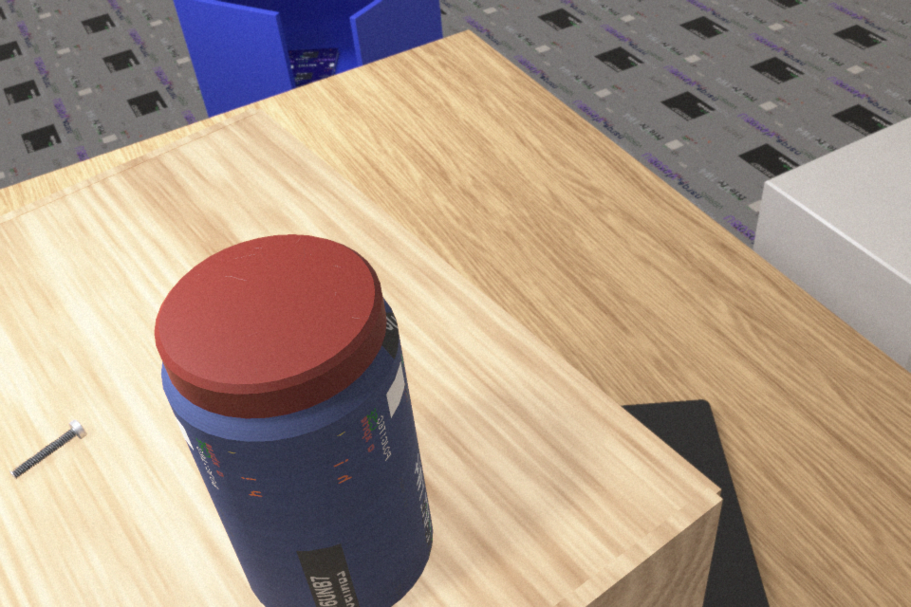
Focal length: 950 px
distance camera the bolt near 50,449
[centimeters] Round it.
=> 44
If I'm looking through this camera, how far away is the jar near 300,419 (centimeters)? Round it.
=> 28
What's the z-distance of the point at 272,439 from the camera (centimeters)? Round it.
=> 28
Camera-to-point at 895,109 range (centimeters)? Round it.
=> 316
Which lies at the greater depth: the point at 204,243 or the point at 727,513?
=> point at 727,513
